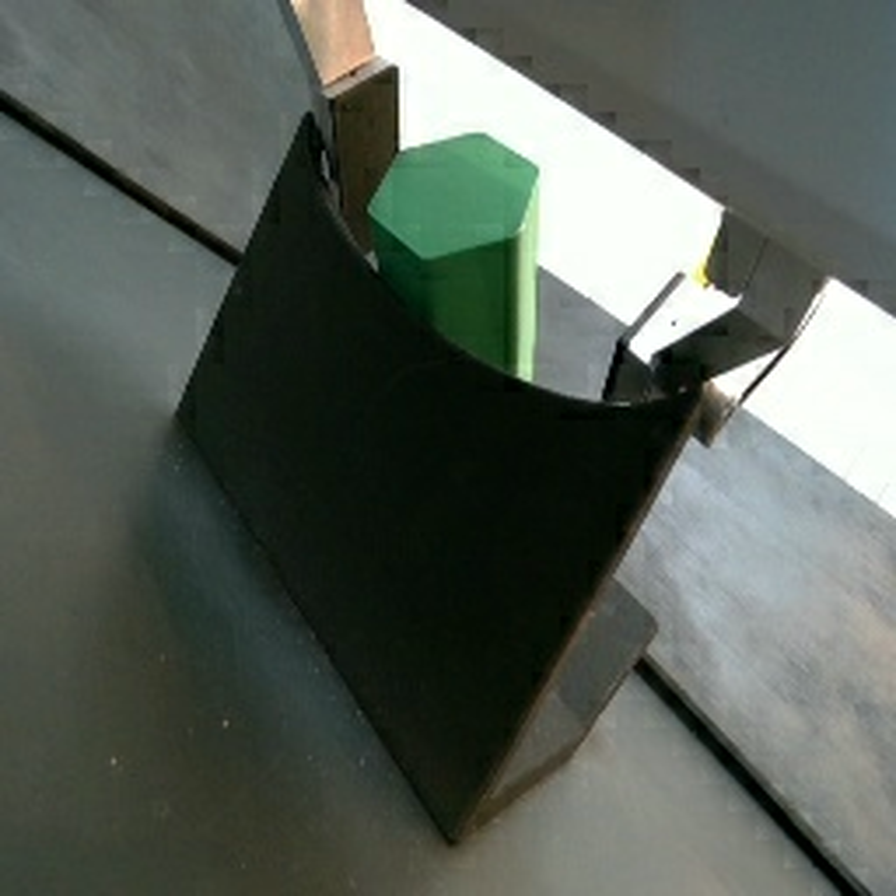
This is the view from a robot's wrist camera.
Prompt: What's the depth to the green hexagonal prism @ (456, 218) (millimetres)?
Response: The depth is 122 millimeters.

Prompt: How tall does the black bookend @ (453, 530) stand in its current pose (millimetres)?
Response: It stands 66 millimeters high.

